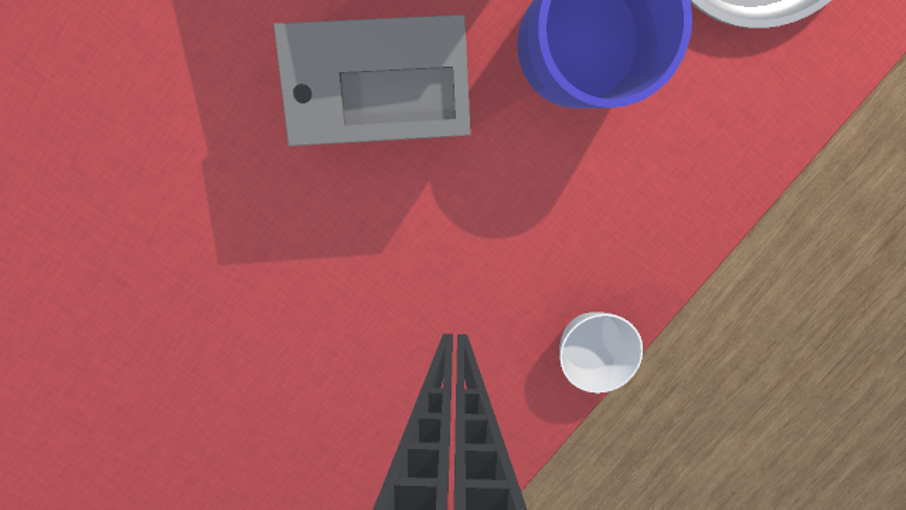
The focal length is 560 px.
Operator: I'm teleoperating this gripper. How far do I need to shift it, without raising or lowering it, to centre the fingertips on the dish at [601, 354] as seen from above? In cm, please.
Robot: 14.6 cm.
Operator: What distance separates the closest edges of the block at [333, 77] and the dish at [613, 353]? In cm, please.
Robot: 14.0 cm.
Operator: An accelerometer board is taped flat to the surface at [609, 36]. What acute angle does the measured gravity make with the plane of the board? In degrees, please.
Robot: 90°.
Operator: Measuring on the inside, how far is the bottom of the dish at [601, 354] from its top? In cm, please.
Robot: 2.1 cm.
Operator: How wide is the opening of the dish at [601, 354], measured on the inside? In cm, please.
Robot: 5.3 cm.
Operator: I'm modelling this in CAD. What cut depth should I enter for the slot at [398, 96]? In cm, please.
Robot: 0.7 cm.
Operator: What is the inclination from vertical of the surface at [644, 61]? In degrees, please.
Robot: 1°.
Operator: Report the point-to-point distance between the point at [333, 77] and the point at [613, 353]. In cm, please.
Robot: 25.8 cm.
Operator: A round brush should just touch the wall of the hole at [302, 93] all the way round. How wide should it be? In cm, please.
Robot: 1.0 cm.
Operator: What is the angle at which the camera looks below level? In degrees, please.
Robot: 76°.
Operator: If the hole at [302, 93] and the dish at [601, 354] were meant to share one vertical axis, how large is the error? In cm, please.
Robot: 24.0 cm.
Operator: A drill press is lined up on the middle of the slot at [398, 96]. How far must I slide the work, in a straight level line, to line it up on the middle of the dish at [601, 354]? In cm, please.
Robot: 20.6 cm.
